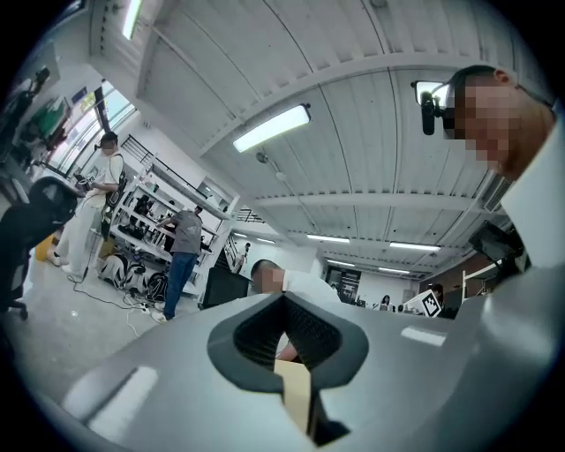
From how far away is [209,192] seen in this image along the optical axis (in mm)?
8099

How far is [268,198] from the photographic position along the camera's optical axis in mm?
3440

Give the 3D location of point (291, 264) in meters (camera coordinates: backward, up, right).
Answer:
(-5.010, -1.510, 0.394)

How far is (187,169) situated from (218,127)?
656.7 centimetres

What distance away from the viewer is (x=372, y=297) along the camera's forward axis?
14.613ft

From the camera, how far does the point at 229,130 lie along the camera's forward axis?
1.650 meters

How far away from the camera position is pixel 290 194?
297.8cm

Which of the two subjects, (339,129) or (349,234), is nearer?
(339,129)

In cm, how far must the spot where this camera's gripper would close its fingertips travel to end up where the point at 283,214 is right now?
395.7

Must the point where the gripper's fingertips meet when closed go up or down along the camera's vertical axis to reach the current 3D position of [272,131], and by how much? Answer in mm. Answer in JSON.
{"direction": "up", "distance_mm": 1116}

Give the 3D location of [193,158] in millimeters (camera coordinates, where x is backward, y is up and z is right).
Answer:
(-2410, 1455, -1902)

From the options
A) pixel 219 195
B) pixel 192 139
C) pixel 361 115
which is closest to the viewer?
pixel 361 115

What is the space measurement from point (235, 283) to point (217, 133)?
224.6 cm

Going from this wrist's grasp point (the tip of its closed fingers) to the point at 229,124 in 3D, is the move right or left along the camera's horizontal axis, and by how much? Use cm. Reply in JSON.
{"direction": "left", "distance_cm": 77.3}

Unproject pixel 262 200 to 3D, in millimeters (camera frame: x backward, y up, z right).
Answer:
(-3546, 665, -511)

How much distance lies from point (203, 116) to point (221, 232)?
2325mm

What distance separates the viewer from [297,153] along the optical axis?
1.914 m

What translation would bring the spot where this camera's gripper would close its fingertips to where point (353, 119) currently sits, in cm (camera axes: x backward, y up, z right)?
(-105.1, 124.9, 80.4)

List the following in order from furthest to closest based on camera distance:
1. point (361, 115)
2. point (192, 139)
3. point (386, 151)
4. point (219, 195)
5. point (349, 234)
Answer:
1. point (219, 195)
2. point (349, 234)
3. point (192, 139)
4. point (386, 151)
5. point (361, 115)

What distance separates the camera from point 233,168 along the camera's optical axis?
2782 mm

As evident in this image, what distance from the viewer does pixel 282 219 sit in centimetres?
438.4

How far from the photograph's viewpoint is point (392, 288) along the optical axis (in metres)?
4.339

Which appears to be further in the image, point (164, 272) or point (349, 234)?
point (349, 234)

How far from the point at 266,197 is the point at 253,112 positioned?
2253 mm

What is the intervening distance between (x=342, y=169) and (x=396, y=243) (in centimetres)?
211.6

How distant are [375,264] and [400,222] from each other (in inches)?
117.89

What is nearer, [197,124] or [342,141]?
[342,141]
